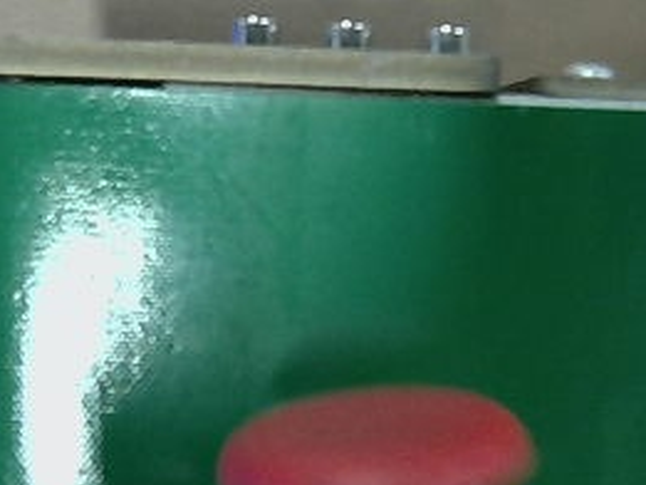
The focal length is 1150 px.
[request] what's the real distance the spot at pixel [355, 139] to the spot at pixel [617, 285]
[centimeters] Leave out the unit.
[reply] 4.4
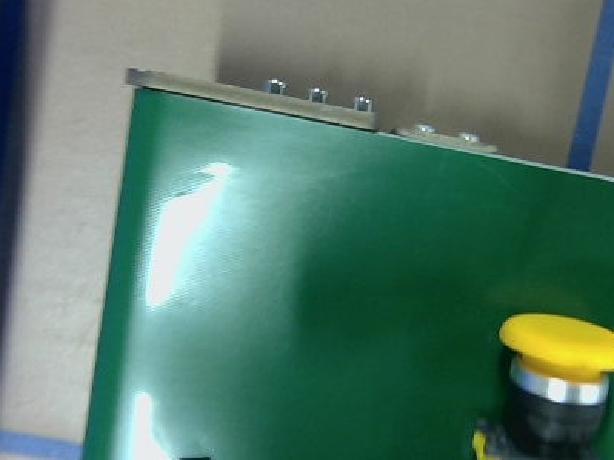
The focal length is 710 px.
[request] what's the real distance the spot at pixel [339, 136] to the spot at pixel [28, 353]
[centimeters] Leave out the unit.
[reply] 17.9
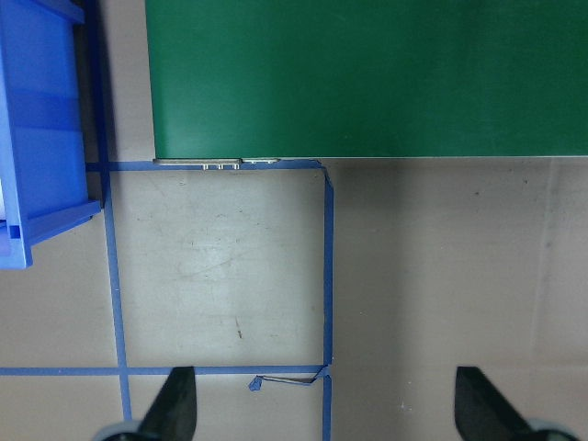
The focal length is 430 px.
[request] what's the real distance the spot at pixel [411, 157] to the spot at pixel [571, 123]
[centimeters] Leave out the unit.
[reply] 14.6
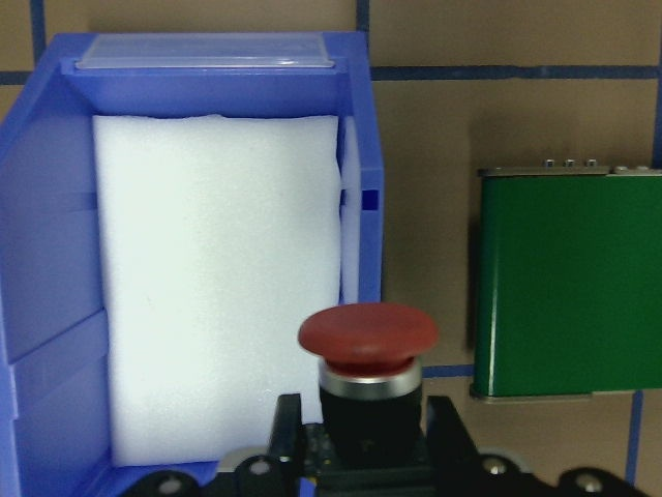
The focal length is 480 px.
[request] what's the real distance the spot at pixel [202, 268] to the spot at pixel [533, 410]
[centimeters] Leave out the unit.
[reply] 30.1
